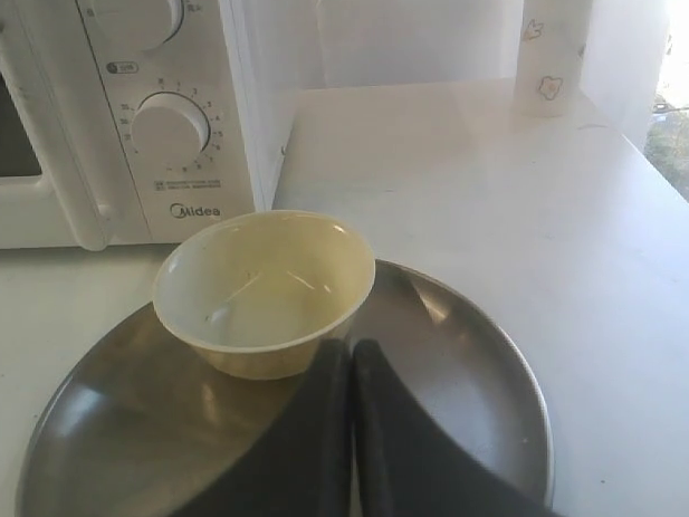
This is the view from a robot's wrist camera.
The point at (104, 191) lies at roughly 382 mm from the camera.
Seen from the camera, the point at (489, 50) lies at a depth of 729 mm.
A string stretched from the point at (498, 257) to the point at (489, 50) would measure 423 mm.
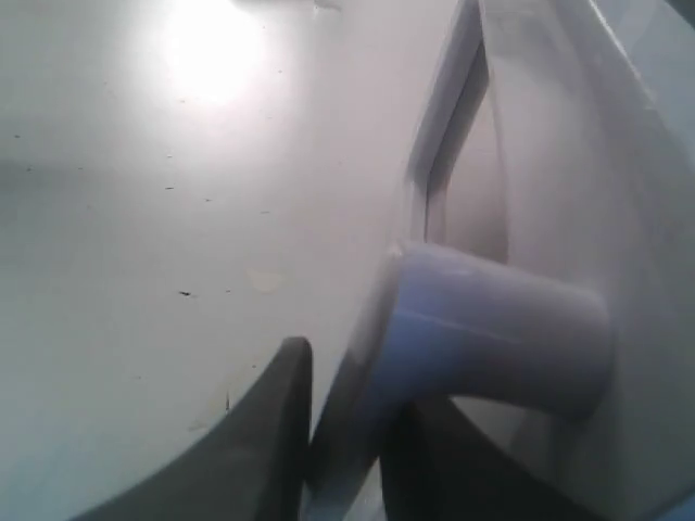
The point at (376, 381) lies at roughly 91 mm from the camera.
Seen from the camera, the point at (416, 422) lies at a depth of 83 mm.
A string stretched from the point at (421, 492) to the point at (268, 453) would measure 21 mm.
